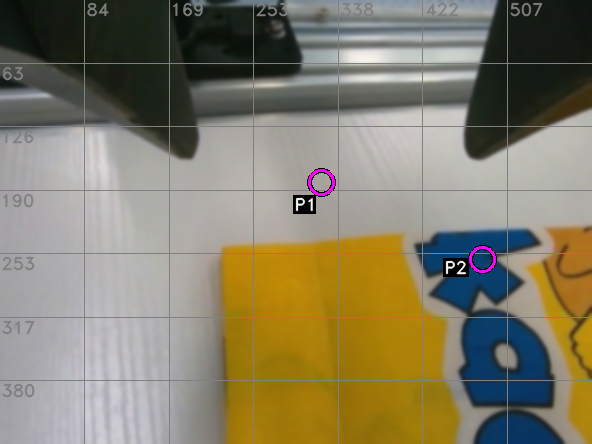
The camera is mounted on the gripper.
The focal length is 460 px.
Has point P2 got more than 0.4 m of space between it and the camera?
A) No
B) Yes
A
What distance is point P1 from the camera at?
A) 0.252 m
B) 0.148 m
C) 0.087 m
A
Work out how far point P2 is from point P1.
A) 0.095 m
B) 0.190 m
A
